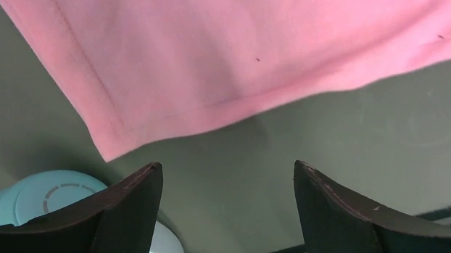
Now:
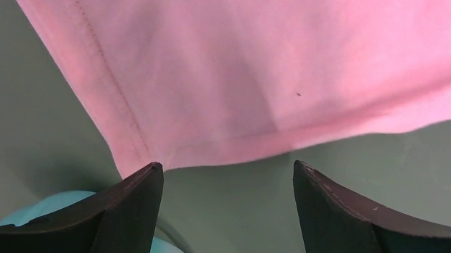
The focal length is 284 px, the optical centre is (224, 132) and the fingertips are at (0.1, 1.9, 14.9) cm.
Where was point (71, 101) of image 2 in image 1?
[45, 80]
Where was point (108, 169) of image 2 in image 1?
[87, 147]
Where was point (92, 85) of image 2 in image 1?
[64, 63]
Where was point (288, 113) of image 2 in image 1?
[250, 78]
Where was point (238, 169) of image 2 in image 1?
[211, 137]
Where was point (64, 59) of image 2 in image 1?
[36, 38]
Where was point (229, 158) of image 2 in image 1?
[201, 127]
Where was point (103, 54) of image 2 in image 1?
[72, 32]
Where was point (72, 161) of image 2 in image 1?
[50, 141]
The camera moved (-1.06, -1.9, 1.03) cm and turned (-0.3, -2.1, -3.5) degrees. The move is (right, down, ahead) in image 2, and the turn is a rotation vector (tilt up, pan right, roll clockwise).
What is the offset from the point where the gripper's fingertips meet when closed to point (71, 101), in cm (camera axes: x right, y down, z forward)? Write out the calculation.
Match in image 1: (45, 80)
Lens distortion: small
Corrected for the turn = (45, 80) rotated by (0.3, 2.1, 3.5) degrees = (62, 69)
Parallax in y = 69 - 101 = -32 px
Pixels from centre = 69 - 132 = -63 px
Depth = (focal length * move down - pixels from centre * move ahead) / parallax = (284 * (-1.9) - (-63) * 1.03) / (-32) = (-539.6 - (-64.89)) / (-32) = -474.71 / (-32) = 14.8 cm
Right of the camera = (x - centre x) * depth / focal length = (71 - 224) * 14.8 / 284 = -8.0 cm
Down from the camera = (y - centre y) * depth / focal length = (101 - 132) * 14.8 / 284 = -1.6 cm
Offset = (right, down, depth) - fingertips = (-8.0, -1.6, 14.8) - (0.1, 1.9, 14.9) = (-8.1, -3.5, -0.1) cm
Between the fingers? no
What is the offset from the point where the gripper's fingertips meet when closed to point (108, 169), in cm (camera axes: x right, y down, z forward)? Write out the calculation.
Match in image 1: (87, 147)
Lens distortion: small
Corrected for the turn = (87, 147) rotated by (0.3, 2.1, 3.5) degrees = (99, 137)
Parallax in y = 137 - 169 = -32 px
Pixels from centre = 137 - 132 = 5 px
Depth = (focal length * move down - pixels from centre * move ahead) / parallax = (284 * (-1.9) - 5 * 1.03) / (-32) = (-539.6 - 5.15) / (-32) = -544.75 / (-32) = 17.0 cm
Right of the camera = (x - centre x) * depth / focal length = (108 - 224) * 17.0 / 284 = -6.9 cm
Down from the camera = (y - centre y) * depth / focal length = (169 - 132) * 17.0 / 284 = 2.2 cm
Offset = (right, down, depth) - fingertips = (-6.9, 2.2, 17.0) - (0.1, 1.9, 14.9) = (-7.0, 0.3, 2.1) cm
Between the fingers? no
